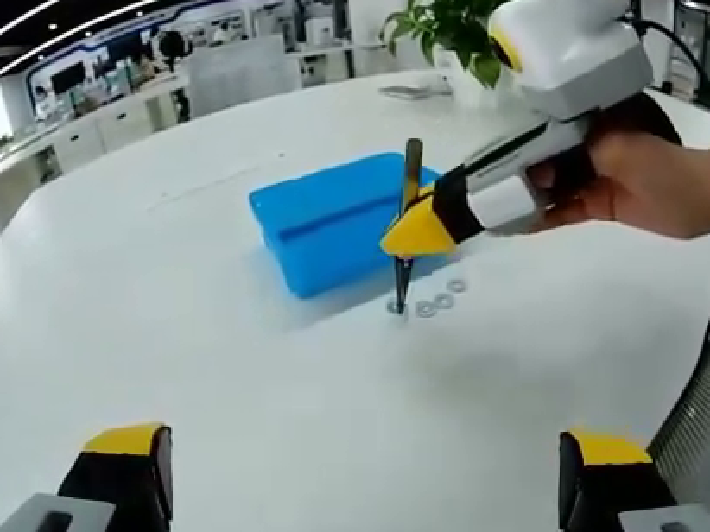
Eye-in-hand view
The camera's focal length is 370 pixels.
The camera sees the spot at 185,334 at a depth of 27.9 cm.
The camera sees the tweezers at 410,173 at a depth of 21.1 cm.
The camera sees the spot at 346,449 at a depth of 19.3 cm.
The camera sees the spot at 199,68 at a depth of 135.1 cm.
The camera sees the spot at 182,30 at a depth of 392.8 cm.
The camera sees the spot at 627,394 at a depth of 18.3 cm.
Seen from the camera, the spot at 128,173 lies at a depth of 64.4 cm.
